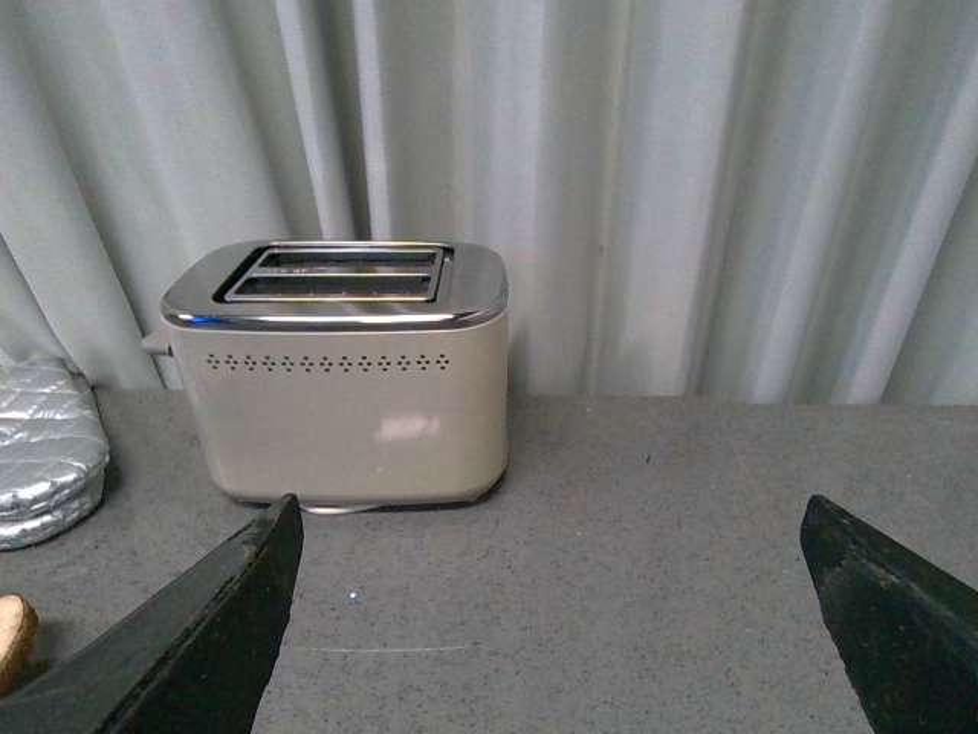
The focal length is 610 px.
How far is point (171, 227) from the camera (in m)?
0.599
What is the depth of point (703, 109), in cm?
51.4
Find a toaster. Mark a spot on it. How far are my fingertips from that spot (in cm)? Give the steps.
Where the fingertips would meet: pixel (537, 511), depth ≈ 10.0 cm
Toaster: pixel (341, 366), depth ≈ 42.3 cm
Forward = object depth − fingertip depth = 42.3 − 10.0 = 32.3 cm
Right of the fingertips ≈ -11.1 cm
Down from the fingertips ≈ -2.8 cm
Straight-line distance = √(forward² + right² + down²) = √(32.3² + (-11.1)² + (-2.8)²) = 34.3 cm
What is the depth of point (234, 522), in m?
0.498
